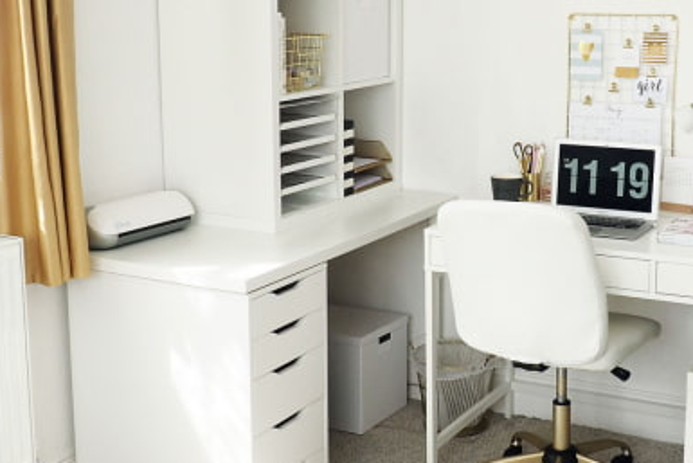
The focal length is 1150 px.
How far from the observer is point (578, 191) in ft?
11.0

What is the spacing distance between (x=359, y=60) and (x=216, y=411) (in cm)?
122

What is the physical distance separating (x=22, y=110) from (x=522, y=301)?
1.30 m

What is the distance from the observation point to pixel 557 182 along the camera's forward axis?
336 cm

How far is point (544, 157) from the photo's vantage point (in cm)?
357

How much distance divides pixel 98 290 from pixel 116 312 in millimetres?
76

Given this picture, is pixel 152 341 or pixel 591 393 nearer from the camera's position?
pixel 152 341

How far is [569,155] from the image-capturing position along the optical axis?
335 cm

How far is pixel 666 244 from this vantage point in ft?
9.76

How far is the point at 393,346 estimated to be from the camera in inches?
150

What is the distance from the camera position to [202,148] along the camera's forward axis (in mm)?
3314

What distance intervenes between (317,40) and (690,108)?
1131 mm

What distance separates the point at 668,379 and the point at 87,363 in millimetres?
1732

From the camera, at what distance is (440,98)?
12.3 feet

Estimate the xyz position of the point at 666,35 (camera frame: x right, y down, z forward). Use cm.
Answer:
(95, -58, 331)

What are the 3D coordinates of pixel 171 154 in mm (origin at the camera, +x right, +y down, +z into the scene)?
(-503, -226, 3373)

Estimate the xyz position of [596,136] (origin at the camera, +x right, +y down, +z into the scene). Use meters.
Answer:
(0.77, -0.29, 3.48)

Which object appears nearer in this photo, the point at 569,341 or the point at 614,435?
the point at 569,341

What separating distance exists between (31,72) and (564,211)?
1.31 metres

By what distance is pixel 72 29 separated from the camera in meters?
2.93

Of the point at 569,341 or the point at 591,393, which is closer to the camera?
the point at 569,341
